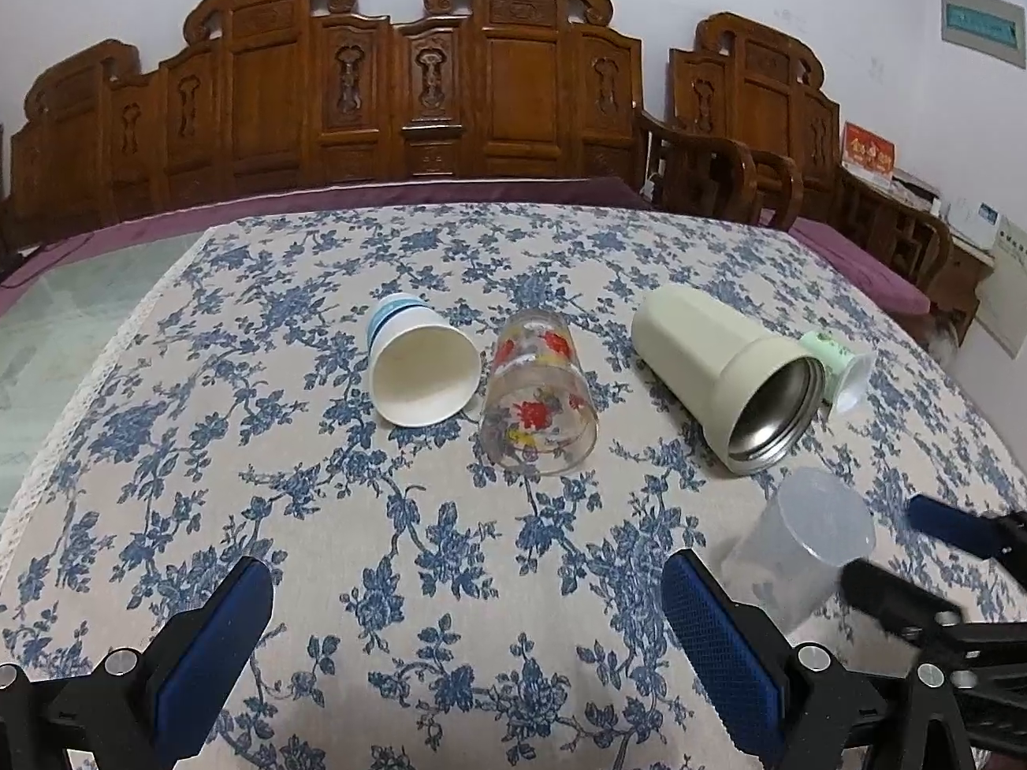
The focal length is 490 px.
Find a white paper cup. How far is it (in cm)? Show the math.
Location: (422, 367)
Edge pixels: (377, 409), (447, 322)
Size in pixels = √((447 − 377)² + (409 − 322)²) = 112 px
Actual size ≈ 6.9 cm
Depth = focal length × actual size / size in pixels = 490 × 6.9 / 112 = 30.2 cm
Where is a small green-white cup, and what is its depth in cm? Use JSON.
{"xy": [847, 371], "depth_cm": 29.8}
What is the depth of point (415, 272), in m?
0.483
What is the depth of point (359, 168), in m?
1.165
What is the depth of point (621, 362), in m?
0.371
